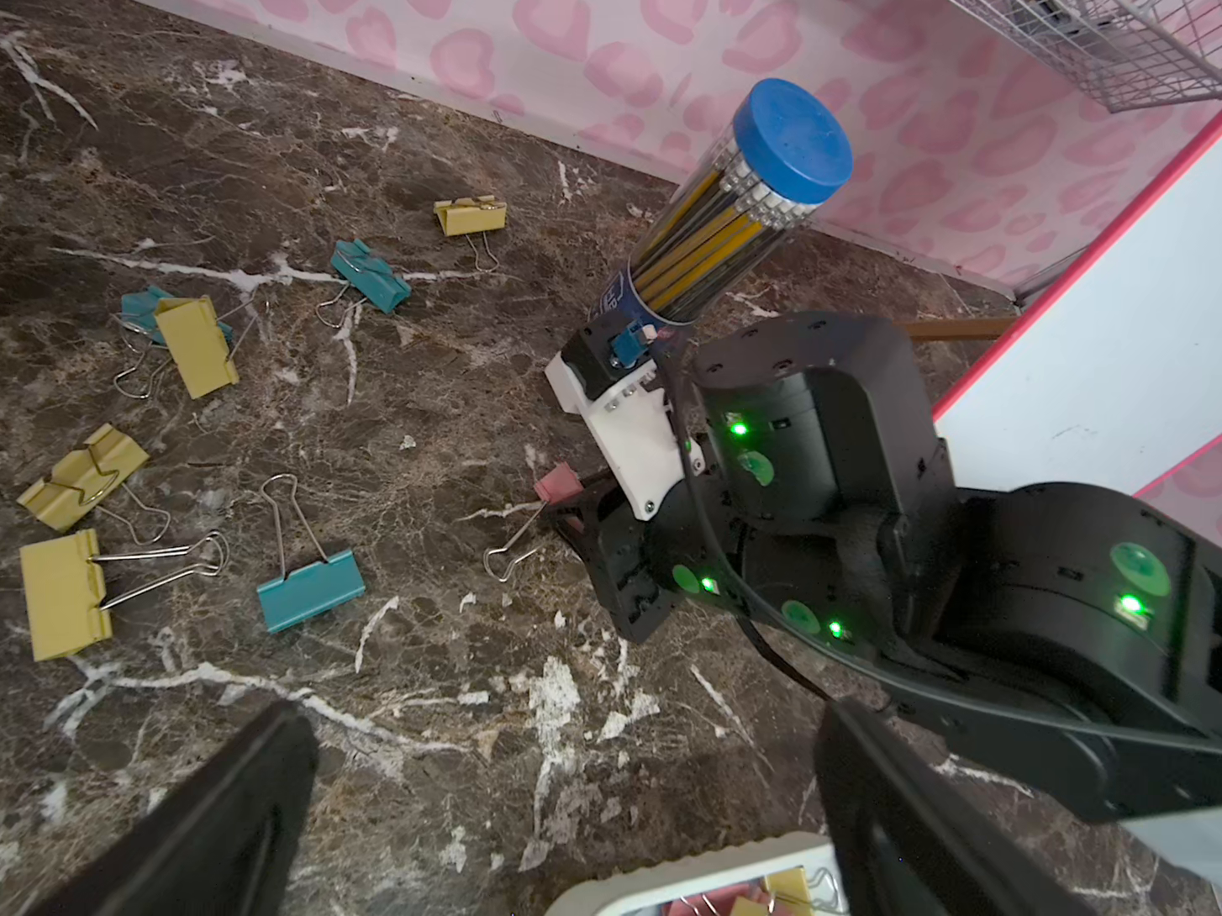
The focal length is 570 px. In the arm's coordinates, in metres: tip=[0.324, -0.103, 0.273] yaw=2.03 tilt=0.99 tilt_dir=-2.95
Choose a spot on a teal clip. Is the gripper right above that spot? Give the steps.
Teal clip: pixel (373, 276)
Going straight down, the gripper lands at: (386, 718)
Gap right in the picture ≈ -0.046 m
Gap up in the picture ≈ 0.250 m
Picture right, in the arm's axes = (cos(yaw), sin(yaw)) = (cos(2.03), sin(2.03)) = (-0.443, 0.896)
Picture up, in the arm's axes = (-sin(yaw), cos(yaw)) = (-0.896, -0.443)
Move = gap right × picture right + gap up × picture up = -0.046 × (-0.443, 0.896) + 0.250 × (-0.896, -0.443) = (-0.204, -0.152) m
Target = tip + move = (0.324, -0.103) + (-0.204, -0.152) = (0.120, -0.255) m
Distance to move = √((-0.204)² + (-0.152)²) = 0.254 m
Lined up (within 0.02 m)? 0.254 ≥ 0.02, so no
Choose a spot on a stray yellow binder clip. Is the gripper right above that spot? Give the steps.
Stray yellow binder clip: pixel (187, 322)
Going straight down, the gripper lands at: (386, 718)
Gap right in the picture ≈ -0.133 m
Gap up in the picture ≈ 0.178 m
Picture right, in the arm's axes = (cos(yaw), sin(yaw)) = (cos(2.03), sin(2.03)) = (-0.443, 0.896)
Picture up, in the arm's axes = (-sin(yaw), cos(yaw)) = (-0.896, -0.443)
Move = gap right × picture right + gap up × picture up = -0.133 × (-0.443, 0.896) + 0.178 × (-0.896, -0.443) = (-0.101, -0.198) m
Target = tip + move = (0.324, -0.103) + (-0.101, -0.198) = (0.223, -0.301) m
Distance to move = √((-0.101)² + (-0.198)²) = 0.222 m
Lined up (within 0.02 m)? 0.222 ≥ 0.02, so no
